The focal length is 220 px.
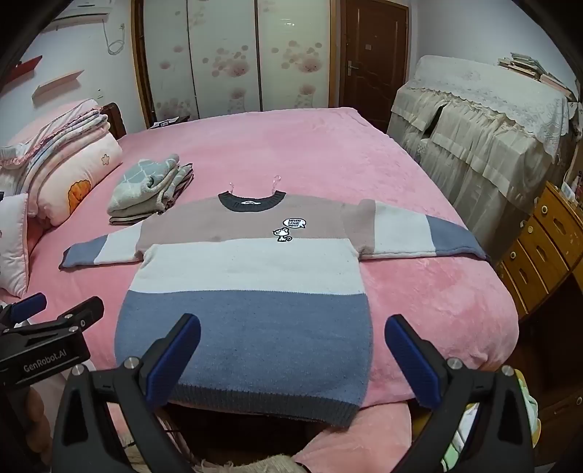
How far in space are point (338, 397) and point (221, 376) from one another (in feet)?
0.556

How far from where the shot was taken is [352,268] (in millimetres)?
390

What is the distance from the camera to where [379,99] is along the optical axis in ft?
7.535

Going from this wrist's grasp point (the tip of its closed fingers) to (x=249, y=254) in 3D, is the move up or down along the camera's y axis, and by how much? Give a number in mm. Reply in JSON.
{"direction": "up", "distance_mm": 29}

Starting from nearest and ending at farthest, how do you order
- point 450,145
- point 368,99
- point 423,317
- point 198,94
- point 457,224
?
point 423,317
point 457,224
point 450,145
point 198,94
point 368,99

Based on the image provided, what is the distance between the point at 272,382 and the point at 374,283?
24.0cm

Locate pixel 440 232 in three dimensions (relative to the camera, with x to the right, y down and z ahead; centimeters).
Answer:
(35.5, -4.5, 44.9)

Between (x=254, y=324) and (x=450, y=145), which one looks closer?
(x=254, y=324)

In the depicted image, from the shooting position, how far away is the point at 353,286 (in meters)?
0.364

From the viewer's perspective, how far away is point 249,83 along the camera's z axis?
5.705ft

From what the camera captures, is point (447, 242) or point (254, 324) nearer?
point (254, 324)

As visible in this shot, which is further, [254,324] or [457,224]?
[457,224]

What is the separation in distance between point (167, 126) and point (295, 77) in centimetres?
129.3

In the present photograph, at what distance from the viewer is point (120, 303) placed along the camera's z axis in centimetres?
34.6

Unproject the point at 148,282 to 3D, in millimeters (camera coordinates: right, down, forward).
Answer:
(-289, 64, 376)

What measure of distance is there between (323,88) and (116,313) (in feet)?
7.830

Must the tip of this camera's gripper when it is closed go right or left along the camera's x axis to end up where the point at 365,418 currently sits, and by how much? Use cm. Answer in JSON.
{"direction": "right", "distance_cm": 10.9}

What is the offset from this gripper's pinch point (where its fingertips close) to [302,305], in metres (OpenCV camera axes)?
(0.014, 0.049, 0.213)

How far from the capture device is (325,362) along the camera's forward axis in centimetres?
28.4

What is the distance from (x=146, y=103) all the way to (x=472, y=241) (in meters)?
2.999

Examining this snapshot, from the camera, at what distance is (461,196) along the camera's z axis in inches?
36.90

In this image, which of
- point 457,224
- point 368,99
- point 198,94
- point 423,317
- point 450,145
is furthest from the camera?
point 368,99

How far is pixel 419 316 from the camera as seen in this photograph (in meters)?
0.319

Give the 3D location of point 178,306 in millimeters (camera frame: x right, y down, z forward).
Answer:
(-197, 96, 341)

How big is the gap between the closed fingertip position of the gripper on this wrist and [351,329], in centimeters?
21.8

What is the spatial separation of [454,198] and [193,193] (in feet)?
4.225

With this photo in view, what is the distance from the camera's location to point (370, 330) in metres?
0.309
